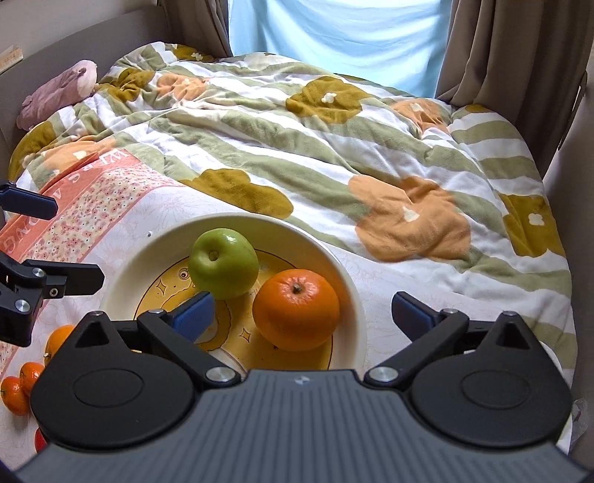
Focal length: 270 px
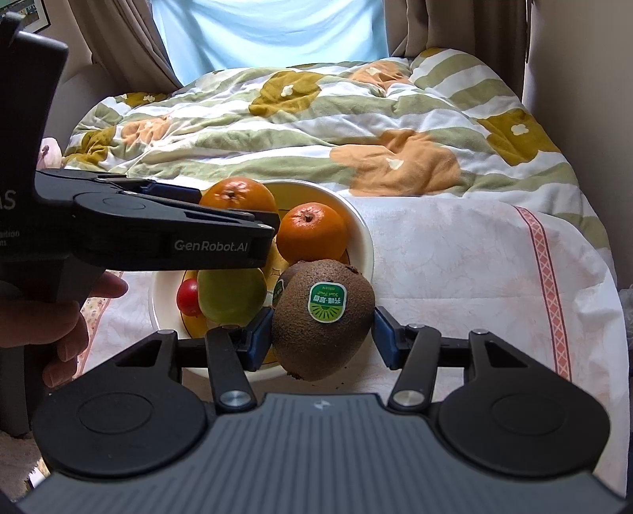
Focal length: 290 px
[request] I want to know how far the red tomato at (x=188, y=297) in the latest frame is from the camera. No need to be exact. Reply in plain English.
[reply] 228 mm or so.
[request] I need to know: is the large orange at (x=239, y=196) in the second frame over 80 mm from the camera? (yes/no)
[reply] yes
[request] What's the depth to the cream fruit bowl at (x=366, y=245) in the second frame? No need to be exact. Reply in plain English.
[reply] About 225 mm from the camera.
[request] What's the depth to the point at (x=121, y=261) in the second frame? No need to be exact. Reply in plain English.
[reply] Depth: 85 mm.
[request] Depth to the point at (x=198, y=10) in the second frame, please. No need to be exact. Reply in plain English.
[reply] Depth: 1044 mm.
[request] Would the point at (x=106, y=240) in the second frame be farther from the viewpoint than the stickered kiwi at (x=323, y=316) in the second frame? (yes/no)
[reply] no
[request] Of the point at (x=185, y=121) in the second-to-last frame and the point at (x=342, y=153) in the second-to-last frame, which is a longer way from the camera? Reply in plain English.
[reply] The point at (x=185, y=121) in the second-to-last frame is further away.
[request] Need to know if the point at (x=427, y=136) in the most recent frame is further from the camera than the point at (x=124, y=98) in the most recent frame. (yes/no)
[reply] no
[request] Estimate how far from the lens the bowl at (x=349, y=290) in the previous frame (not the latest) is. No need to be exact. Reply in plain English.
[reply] I'd say 190 mm.
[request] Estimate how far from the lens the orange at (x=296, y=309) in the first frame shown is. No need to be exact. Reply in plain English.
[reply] 164 mm or so.
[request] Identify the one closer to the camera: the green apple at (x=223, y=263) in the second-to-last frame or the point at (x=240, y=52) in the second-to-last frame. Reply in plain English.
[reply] The green apple at (x=223, y=263) in the second-to-last frame is in front.
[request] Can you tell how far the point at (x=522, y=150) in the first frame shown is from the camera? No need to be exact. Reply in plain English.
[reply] 628 mm or so.
